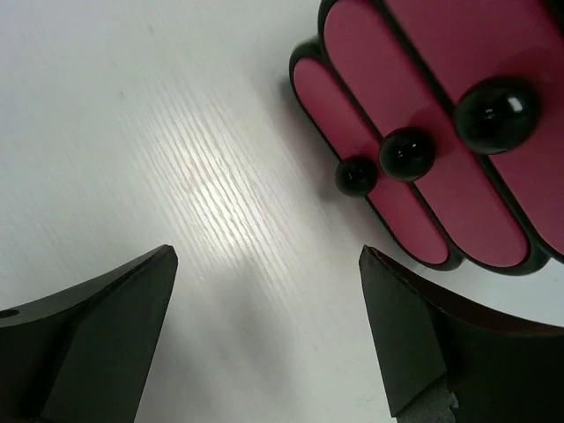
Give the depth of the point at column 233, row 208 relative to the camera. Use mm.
about 252 mm
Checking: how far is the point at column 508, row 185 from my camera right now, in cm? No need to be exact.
about 15 cm
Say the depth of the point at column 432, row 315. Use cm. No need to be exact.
about 8 cm
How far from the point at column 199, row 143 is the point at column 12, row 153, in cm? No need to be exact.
about 12 cm
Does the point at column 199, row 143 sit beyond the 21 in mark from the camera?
nope
